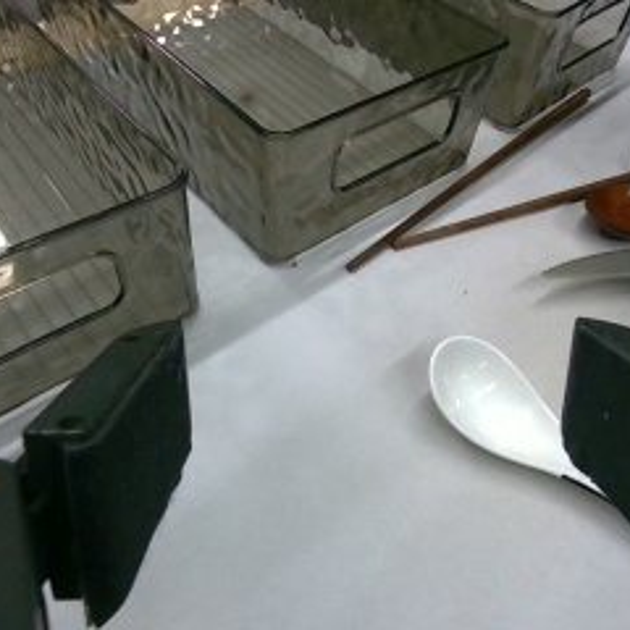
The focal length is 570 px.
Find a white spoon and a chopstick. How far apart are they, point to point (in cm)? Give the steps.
White spoon: at (486, 397), depth ~ 23.5 cm
Chopstick: at (578, 98), depth ~ 39.1 cm
Difference across the image ~ 21.2 cm
Depth difference = 39.1 - 23.5 = 15.6 cm
Total distance = sqrt(difference across the image**2 + depth difference**2) = sqrt(21.2**2 + 15.6**2) = 26.3 cm
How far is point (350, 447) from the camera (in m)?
0.228
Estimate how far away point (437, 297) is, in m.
0.279
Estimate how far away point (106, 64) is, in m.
0.318
